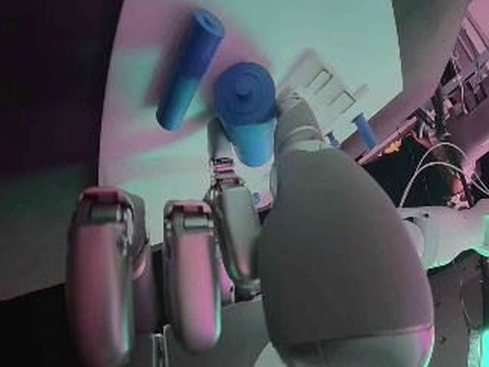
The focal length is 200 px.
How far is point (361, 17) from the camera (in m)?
0.12
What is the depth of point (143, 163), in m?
0.13
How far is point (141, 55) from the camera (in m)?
0.07
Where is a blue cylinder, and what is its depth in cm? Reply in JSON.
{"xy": [205, 32], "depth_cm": 6.5}
